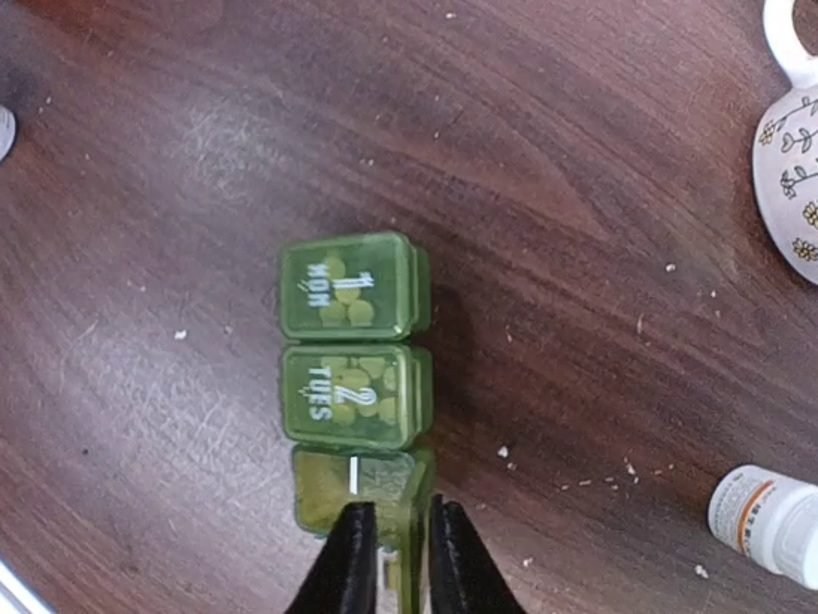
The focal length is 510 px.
<question>Which side of the image, left or right, is nearer to the patterned mug?</question>
<answer>Right.</answer>
<question>Someone sees this photo directly on a screen. Which half, left or right, should they look at to find the patterned mug?</question>
<answer>Right.</answer>
